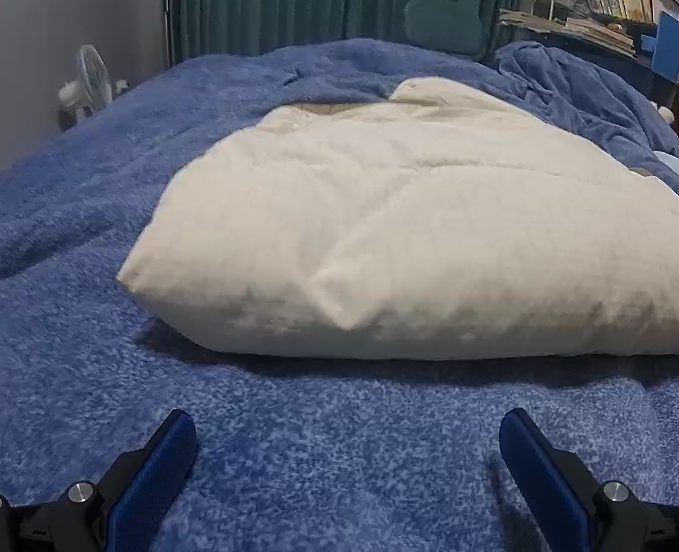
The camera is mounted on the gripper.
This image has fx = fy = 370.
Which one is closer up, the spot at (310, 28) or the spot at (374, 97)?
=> The spot at (374, 97) is closer.
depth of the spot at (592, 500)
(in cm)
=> 5.7 centimeters, roughly.
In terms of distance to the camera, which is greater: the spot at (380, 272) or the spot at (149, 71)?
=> The spot at (149, 71), I'd say.
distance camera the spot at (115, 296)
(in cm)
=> Maybe 18.5 centimeters.
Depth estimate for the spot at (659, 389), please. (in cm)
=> That's 16.1 centimeters.
